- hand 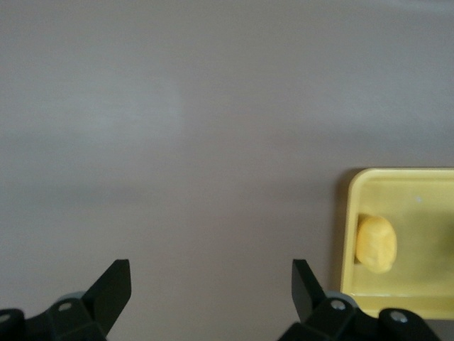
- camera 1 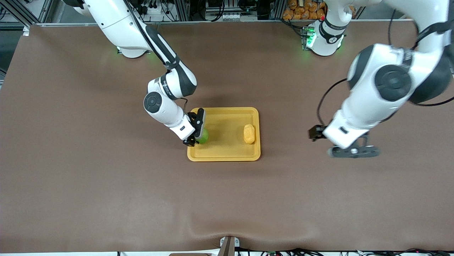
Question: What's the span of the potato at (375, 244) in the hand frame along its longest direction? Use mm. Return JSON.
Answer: {"answer_mm": 91}

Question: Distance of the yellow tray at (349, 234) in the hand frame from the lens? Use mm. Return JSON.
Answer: {"answer_mm": 461}

